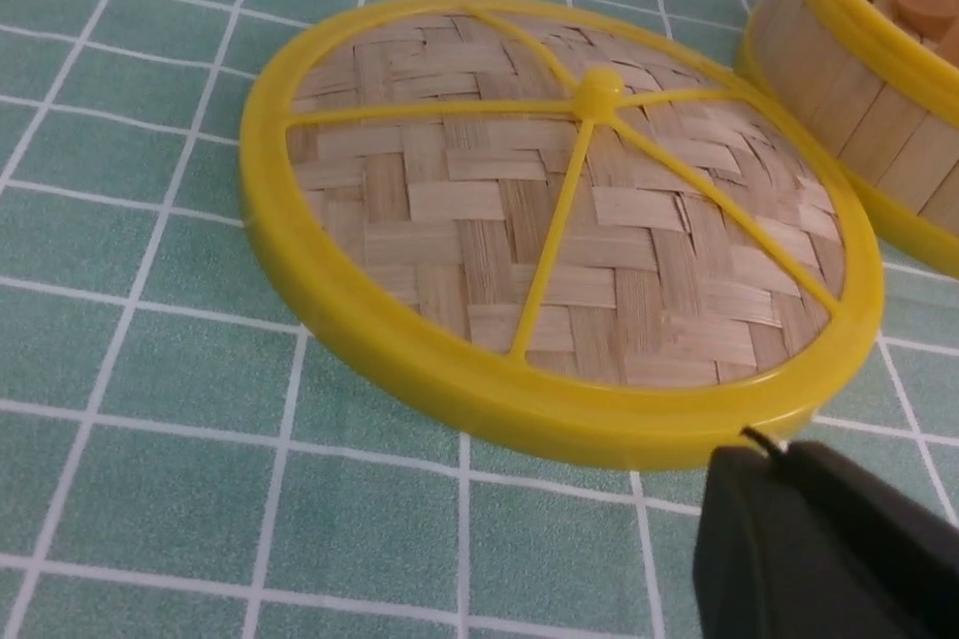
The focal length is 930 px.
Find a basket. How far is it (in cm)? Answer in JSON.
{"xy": [556, 237], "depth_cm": 27.0}
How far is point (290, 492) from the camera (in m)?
0.22
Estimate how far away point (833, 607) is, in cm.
7.8
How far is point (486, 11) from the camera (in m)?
0.36
